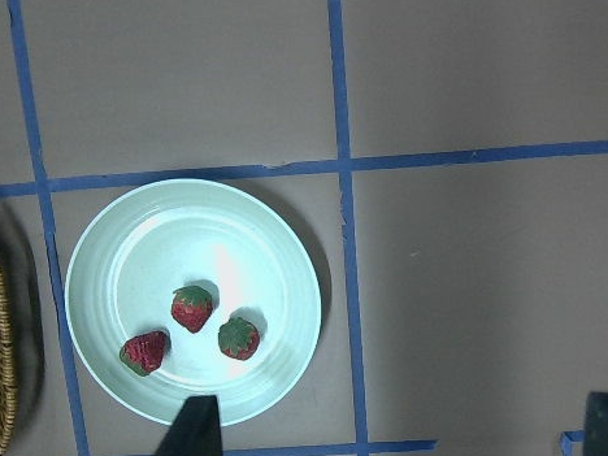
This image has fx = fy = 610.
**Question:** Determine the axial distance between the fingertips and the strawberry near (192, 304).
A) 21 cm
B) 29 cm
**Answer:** B

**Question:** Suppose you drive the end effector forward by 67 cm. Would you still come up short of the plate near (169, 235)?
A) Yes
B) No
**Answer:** B

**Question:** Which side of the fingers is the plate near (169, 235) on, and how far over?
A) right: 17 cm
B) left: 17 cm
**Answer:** B

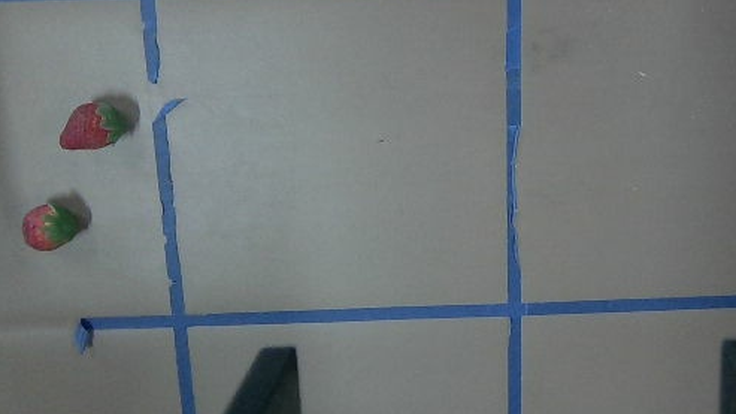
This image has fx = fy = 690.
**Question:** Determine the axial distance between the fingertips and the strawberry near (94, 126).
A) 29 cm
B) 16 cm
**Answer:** A

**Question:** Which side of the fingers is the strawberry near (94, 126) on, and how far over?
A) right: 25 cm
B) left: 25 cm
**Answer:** B

